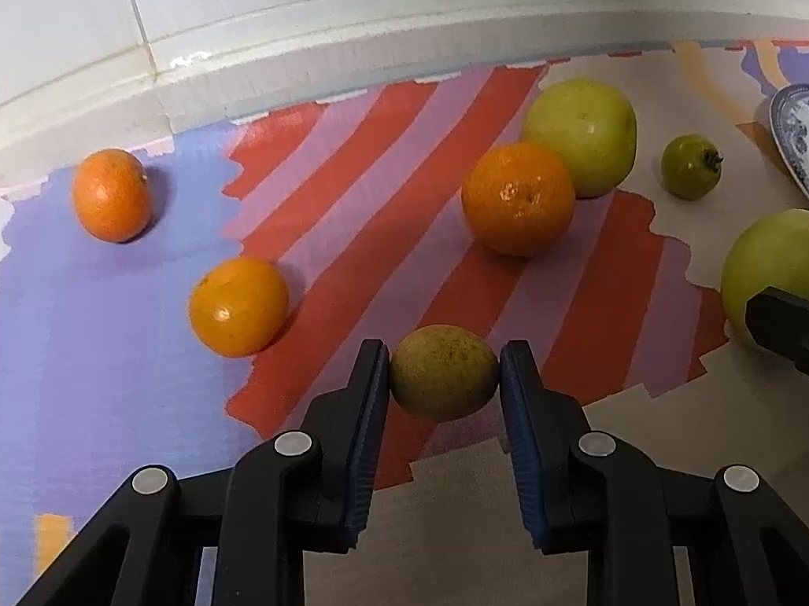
Query: To pass between the large green fruit near (796, 252) and the orange near (517, 196) without going around either, which side of the orange near (517, 196) should the fingers skim past, left or right?
Result: right
Query: With only leftward moves allowed in the camera's view, which of the orange near (517, 196) or the large green fruit near (796, 252) should be moved to close the gap between them?
Result: the large green fruit
Query: If this photo were rotated 180 degrees, which would then sit nearer the bottom edge, the brownish-green fruit near (442, 376) or the orange near (517, 196)?
Result: the orange
